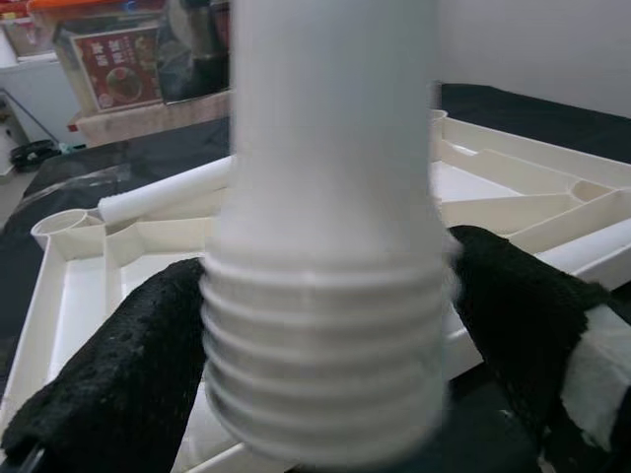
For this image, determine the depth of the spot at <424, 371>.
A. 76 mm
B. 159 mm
A

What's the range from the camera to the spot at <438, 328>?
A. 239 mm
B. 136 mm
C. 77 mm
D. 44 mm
C

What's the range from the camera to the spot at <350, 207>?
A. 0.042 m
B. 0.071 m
B

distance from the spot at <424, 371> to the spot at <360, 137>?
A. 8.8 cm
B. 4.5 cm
B

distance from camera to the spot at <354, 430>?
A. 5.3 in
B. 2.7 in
B

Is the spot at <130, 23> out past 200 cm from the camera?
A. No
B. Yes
A

